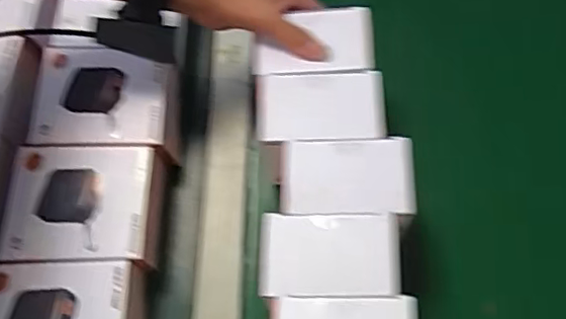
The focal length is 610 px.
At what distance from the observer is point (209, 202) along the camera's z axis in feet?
1.930

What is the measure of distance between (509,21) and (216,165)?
0.571 meters

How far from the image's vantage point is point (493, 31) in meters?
0.955

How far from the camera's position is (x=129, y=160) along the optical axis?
53.6cm

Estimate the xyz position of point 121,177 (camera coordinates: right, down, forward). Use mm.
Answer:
(-135, 14, 530)

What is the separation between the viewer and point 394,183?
18.69 inches

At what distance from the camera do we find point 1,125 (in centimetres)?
54.8

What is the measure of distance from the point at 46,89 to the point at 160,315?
0.223 m

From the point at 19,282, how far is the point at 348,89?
0.301m

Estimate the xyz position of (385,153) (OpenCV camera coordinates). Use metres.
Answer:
(0.082, -0.005, 0.478)

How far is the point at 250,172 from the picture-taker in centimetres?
59.9

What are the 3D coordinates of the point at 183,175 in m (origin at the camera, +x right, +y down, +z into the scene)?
(-0.094, 0.014, 0.596)

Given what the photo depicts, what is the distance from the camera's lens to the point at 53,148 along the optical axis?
1.764ft

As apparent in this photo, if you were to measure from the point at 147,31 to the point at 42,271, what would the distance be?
208 mm

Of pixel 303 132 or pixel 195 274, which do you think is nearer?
pixel 303 132

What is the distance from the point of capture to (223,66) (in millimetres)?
639

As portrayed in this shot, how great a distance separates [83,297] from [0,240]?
0.274ft

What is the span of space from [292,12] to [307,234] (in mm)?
198

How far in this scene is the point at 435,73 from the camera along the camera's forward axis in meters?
1.036
